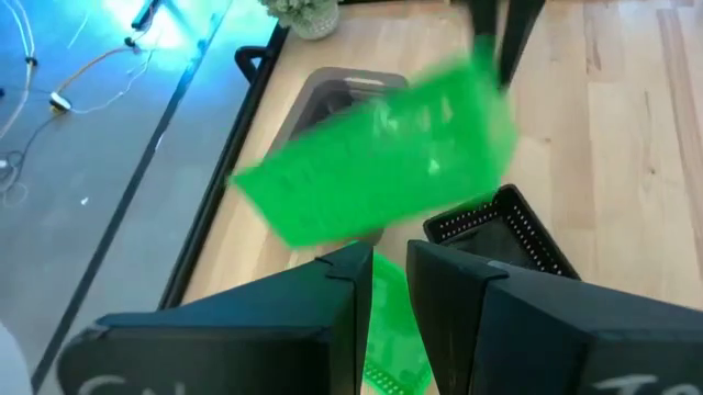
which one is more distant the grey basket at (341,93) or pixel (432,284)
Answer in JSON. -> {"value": "grey basket at (341,93)"}
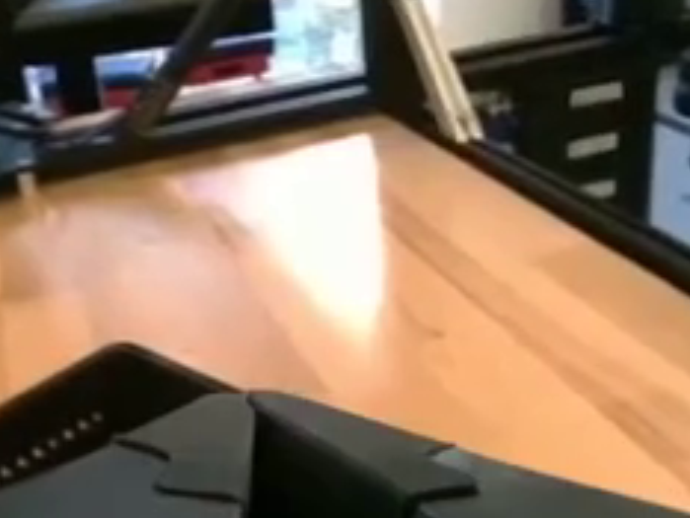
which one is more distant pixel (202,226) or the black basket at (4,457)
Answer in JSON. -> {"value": "pixel (202,226)"}
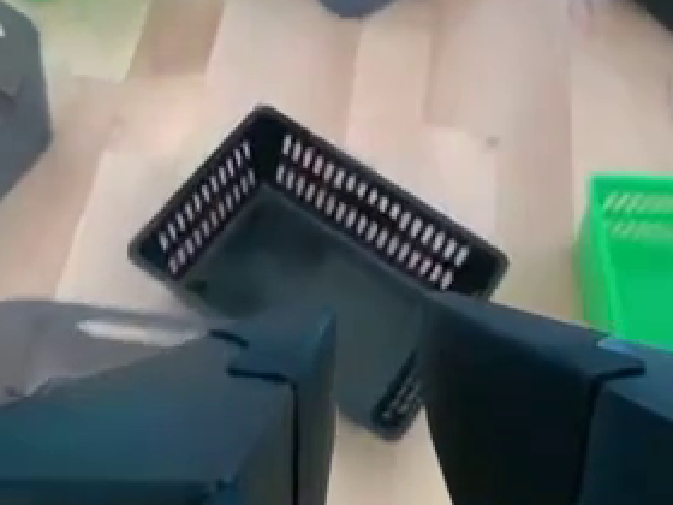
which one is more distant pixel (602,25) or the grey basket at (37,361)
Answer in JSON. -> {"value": "pixel (602,25)"}
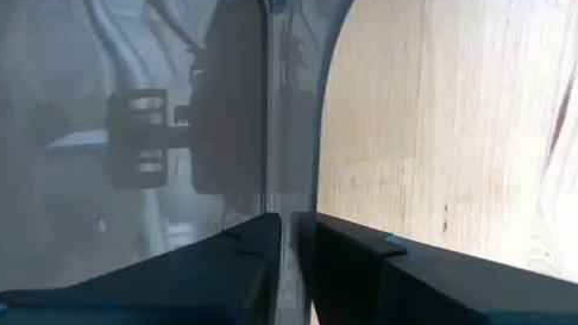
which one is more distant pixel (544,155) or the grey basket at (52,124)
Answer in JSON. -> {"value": "pixel (544,155)"}
